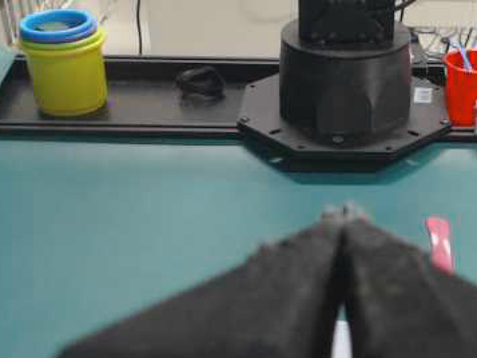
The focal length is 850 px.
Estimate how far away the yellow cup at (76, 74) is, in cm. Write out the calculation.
Physical size ≈ 7.1 cm
Opposite edges: (30, 81), (103, 70)
Size in the image = sqrt((103 - 30)^2 + (81 - 70)^2) = 74 px
Distance = focal length * physical size / size in the image = 850 * 7.1 / 74 = 81.6 cm
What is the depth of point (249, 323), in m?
0.074
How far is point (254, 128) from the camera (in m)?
0.791
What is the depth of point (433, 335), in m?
0.072
